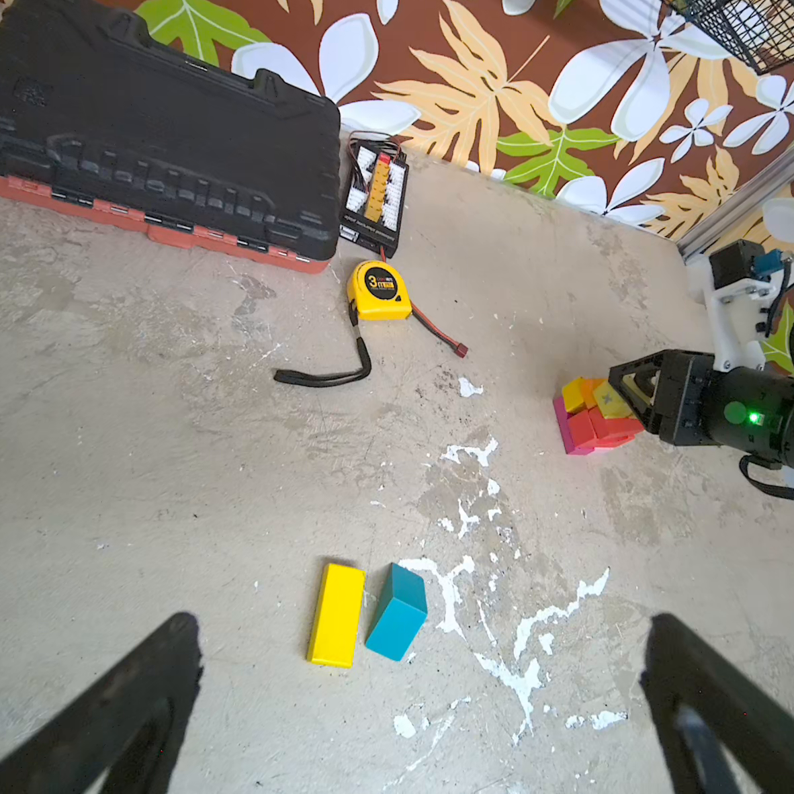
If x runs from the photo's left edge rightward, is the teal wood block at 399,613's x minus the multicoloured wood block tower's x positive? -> no
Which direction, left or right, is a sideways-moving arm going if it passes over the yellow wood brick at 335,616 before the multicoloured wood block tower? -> right
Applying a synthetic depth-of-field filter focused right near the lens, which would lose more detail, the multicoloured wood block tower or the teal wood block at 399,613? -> the multicoloured wood block tower
